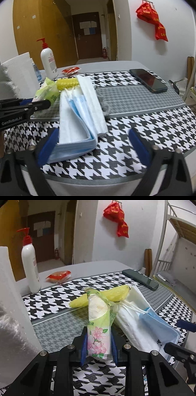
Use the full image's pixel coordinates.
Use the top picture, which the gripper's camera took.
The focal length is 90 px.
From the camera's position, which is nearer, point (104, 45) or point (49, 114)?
point (49, 114)

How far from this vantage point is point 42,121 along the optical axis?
0.186 meters

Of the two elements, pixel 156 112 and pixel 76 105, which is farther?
pixel 156 112

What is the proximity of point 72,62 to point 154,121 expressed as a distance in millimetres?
2951

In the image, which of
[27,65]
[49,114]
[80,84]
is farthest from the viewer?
[27,65]

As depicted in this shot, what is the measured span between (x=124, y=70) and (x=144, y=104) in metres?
0.225

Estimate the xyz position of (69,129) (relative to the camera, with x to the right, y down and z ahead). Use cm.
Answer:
(-4.7, 5.2, 14.3)

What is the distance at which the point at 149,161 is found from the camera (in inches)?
2.06

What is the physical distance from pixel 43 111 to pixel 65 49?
246.6 centimetres

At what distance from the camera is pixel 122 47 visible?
58.30 inches

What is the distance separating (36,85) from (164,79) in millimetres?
1859

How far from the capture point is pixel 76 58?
3.423 meters

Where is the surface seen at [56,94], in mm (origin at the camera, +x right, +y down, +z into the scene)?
(-88, -7, 184)

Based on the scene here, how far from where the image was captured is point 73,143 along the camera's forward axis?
99mm

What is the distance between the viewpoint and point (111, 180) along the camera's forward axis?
0.296 ft

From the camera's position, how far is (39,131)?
0.534ft

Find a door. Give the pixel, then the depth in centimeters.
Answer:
(88,35), 303.5 centimeters

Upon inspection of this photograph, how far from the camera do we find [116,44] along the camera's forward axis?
2.352m
